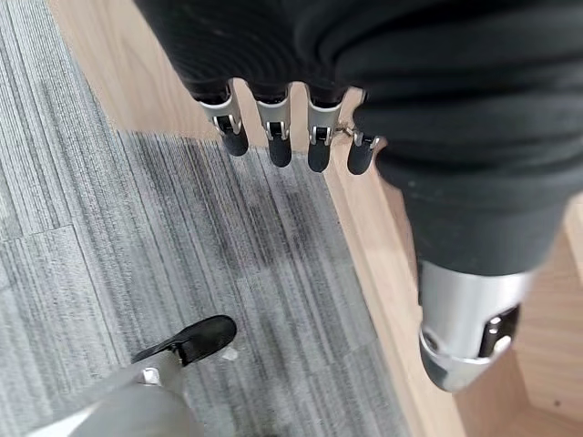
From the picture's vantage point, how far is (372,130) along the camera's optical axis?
0.214 ft

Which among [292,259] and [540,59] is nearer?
[540,59]

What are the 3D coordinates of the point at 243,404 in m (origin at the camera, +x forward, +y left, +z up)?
(0.564, 0.107, -0.334)

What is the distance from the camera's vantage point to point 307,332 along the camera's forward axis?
629 mm

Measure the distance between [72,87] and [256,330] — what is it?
58.6 centimetres

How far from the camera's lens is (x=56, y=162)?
1.693ft

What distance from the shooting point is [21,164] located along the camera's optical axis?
1.635 feet

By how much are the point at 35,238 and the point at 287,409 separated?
0.56 meters

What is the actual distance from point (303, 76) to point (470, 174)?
0.05 meters

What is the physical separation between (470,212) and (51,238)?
0.64 metres

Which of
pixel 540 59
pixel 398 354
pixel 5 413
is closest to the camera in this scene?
pixel 540 59

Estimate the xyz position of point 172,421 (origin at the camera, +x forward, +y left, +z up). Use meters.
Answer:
(0.281, 0.123, -0.182)

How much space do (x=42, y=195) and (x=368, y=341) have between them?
0.72 m

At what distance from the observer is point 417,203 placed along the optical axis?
2.56 inches

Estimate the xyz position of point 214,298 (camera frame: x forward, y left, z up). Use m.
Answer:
(0.572, 0.167, -0.127)

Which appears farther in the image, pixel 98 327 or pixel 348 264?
pixel 348 264

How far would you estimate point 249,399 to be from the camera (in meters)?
0.57

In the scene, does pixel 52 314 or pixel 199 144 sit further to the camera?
pixel 199 144

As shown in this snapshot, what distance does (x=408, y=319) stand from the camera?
0.66 metres

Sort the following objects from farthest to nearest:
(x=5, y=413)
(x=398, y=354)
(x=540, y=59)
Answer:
(x=398, y=354) → (x=5, y=413) → (x=540, y=59)

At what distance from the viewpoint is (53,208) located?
19.87 inches

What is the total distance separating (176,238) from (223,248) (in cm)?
9.2

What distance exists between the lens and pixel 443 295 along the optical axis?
0.07 meters
